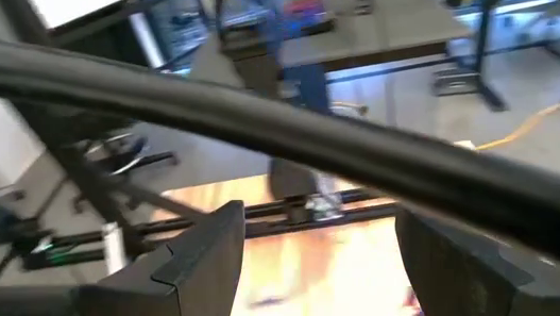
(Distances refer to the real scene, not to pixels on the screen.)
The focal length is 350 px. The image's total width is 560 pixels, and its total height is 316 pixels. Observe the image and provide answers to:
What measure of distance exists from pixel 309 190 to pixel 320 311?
0.206 metres

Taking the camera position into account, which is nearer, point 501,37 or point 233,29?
point 233,29

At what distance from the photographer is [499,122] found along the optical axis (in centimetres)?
196.5

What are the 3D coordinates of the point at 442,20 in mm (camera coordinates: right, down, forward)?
(401, -338, 828)

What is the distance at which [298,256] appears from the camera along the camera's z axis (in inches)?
25.88

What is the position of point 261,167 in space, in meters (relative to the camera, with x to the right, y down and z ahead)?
(-0.107, 0.057, 2.081)

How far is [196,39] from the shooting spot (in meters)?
3.272

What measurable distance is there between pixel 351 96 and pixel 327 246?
204.0cm

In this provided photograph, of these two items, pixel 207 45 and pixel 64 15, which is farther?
pixel 64 15

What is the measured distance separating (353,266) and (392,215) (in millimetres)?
137

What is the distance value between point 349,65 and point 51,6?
7.344ft

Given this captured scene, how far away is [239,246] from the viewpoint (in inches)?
3.83

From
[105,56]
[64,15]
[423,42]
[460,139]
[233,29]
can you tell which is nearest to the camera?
[233,29]

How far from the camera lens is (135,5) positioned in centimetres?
261.4

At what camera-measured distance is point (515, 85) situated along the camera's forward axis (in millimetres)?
2206

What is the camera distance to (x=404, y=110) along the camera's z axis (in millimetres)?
2273

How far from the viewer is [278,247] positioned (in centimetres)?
68.5

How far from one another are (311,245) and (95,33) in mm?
2540

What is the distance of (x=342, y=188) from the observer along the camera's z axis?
0.744 m

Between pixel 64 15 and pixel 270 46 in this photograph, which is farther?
pixel 64 15

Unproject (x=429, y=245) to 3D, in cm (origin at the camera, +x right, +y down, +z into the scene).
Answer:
(3.7, 2.1, 8.3)

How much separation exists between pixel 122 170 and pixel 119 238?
1604 mm

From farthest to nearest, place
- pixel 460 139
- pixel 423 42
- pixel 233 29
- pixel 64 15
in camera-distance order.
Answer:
pixel 64 15 > pixel 460 139 > pixel 423 42 > pixel 233 29
